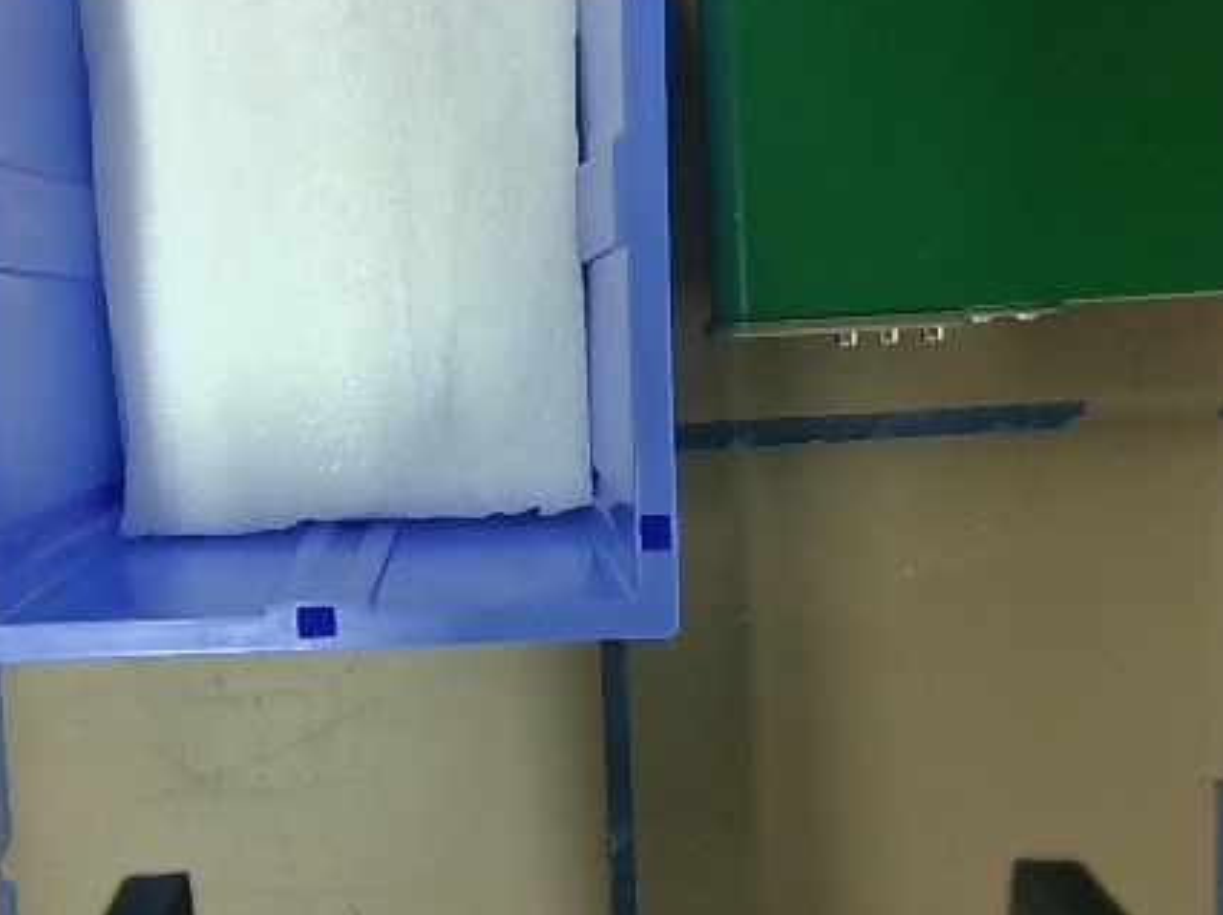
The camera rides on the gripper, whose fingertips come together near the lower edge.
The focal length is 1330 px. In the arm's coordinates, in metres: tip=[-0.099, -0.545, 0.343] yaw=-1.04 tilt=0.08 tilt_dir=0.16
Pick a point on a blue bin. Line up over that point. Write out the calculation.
Blue bin: pixel (50, 585)
Going straight down, the gripper lands at: (517, 595)
Gap right in the image ≈ -0.142 m
Gap up in the image ≈ 0.001 m
Image right, in the arm's axes = (cos(yaw), sin(yaw)) = (cos(-1.04), sin(-1.04)) = (0.506, -0.862)
Image up, in the arm's axes = (-sin(yaw), cos(yaw)) = (0.862, 0.506)
Move = gap right · image right + gap up · image up = -0.142 · (0.506, -0.862) + 0.001 · (0.862, 0.506) = (-0.071, 0.123) m
New position = tip + move = (-0.099, -0.545) + (-0.071, 0.123) = (-0.170, -0.422) m
Length of the move = √((-0.071)² + 0.123²) = 0.142 m
Lined up already (within 0.02 m)? 0.142 ≥ 0.02, so no
